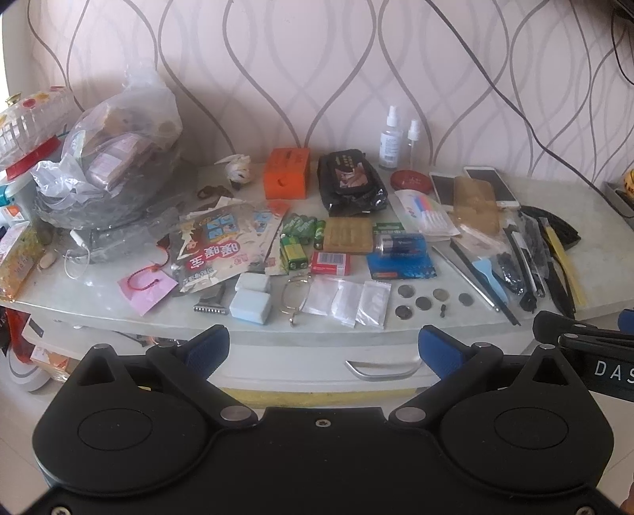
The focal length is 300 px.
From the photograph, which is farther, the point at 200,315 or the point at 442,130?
the point at 442,130

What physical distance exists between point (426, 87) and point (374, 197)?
25.8 cm

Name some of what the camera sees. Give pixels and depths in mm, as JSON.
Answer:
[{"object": "blue battery pack", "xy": [400, 261], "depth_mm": 341}, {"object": "orange box", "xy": [287, 178], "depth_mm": 433}, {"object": "drawer", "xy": [317, 367], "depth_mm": 359}]

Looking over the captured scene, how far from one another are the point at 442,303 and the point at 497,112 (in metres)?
0.442

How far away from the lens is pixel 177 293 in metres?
0.314

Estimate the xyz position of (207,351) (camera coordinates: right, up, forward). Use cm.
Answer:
(-4.5, -3.7, 10.5)

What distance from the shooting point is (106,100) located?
12.58 inches

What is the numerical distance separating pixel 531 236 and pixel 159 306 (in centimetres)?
51.5

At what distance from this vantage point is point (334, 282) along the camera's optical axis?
32.4 cm

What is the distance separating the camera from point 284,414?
6.0 cm

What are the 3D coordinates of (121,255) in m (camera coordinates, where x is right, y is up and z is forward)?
(-0.295, 0.002, 0.363)

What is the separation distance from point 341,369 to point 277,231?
0.650 feet

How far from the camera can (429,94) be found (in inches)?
18.39

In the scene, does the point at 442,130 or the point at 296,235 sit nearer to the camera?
the point at 296,235

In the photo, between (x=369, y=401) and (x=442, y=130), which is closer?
(x=369, y=401)

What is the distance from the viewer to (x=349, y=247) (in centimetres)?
35.7

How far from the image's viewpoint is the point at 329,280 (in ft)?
1.071

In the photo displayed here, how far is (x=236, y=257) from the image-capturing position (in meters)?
0.342
